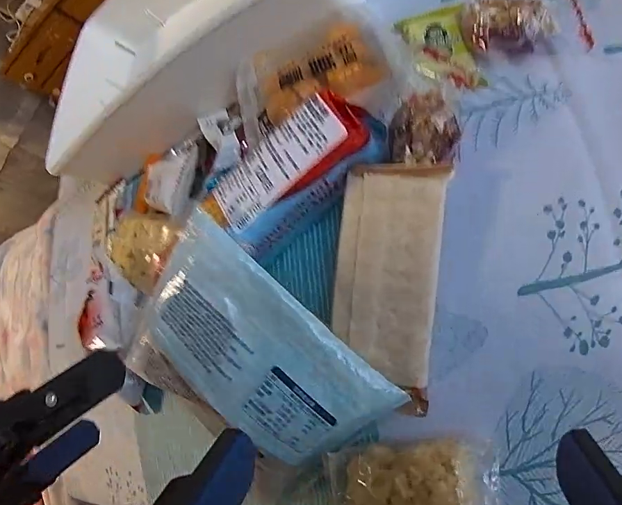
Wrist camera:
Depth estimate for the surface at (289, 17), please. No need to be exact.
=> 26 cm.
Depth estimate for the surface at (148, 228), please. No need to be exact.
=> 32 cm.
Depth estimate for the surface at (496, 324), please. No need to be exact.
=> 20 cm.
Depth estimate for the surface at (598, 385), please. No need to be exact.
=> 16 cm.
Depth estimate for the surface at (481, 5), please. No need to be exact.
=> 22 cm.
